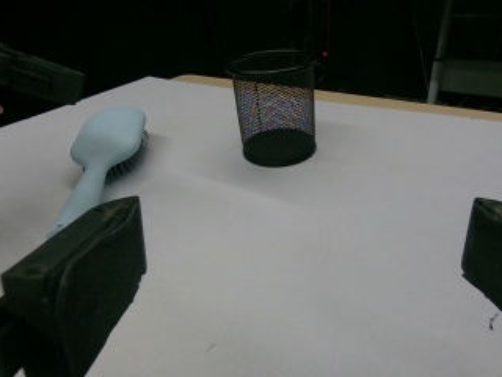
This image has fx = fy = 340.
Question: the cup at 272,74 how wide
Reply in plain English.
Answer: About 7.5 cm.

Question: Okay, and how long is the cup at 272,74? Reply in plain English.
Answer: Probably 12.7 cm.

